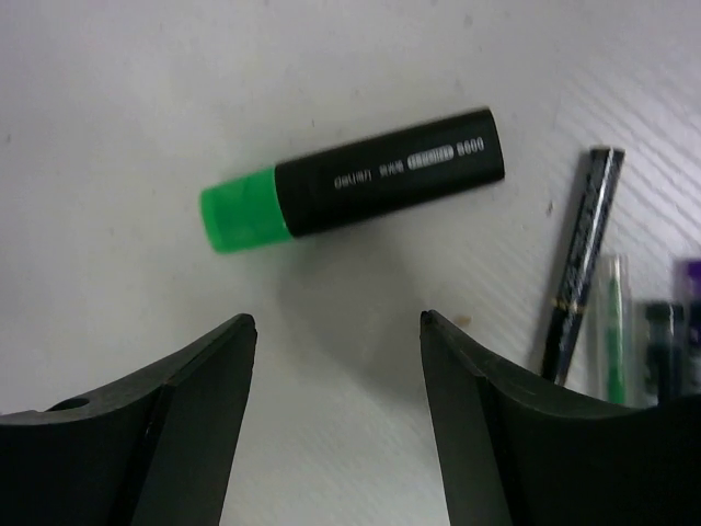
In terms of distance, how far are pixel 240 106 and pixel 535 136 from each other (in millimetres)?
107

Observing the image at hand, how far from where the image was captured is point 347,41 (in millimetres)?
150

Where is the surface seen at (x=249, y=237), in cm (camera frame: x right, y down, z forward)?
(-3.7, -1.0, 15.6)

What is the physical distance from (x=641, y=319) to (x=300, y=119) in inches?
5.16

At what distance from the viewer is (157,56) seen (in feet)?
0.569

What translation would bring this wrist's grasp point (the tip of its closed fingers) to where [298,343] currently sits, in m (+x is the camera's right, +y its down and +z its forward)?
(-0.016, 0.011, 0.020)

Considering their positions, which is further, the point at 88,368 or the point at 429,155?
the point at 88,368

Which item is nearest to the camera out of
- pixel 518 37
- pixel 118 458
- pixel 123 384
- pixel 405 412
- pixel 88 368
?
pixel 118 458

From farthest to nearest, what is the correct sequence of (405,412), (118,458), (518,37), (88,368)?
1. (88,368)
2. (405,412)
3. (518,37)
4. (118,458)

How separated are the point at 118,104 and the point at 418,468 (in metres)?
0.191

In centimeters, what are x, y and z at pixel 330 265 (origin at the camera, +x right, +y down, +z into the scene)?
(-0.8, 0.0, 16.2)

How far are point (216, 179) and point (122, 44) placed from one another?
0.071 meters

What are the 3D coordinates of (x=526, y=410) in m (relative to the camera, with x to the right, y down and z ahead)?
(0.026, 0.022, 0.064)

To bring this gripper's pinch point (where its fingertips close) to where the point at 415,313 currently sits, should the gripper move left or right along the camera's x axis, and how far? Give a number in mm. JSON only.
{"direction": "right", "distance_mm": 28}

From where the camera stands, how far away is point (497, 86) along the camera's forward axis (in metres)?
0.138

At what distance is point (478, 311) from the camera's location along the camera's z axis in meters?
0.148

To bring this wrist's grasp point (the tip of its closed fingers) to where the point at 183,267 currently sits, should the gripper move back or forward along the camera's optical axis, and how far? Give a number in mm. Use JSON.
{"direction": "forward", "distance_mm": 32}

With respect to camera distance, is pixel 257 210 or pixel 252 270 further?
pixel 252 270

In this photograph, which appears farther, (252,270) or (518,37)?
(252,270)

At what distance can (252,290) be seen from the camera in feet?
0.567

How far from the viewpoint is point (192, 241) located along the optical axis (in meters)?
0.179

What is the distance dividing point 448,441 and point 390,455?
0.204 ft

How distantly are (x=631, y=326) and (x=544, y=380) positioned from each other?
0.066m

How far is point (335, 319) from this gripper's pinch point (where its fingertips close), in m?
0.015

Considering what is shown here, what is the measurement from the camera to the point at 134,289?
0.625ft

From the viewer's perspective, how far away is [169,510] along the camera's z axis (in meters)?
0.081

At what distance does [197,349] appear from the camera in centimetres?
10.8
